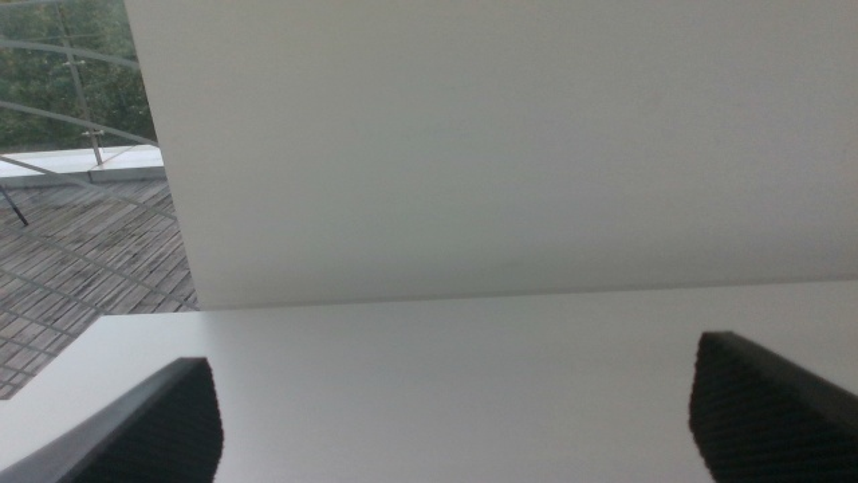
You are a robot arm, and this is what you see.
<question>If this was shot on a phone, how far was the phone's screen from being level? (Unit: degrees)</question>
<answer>68 degrees</answer>
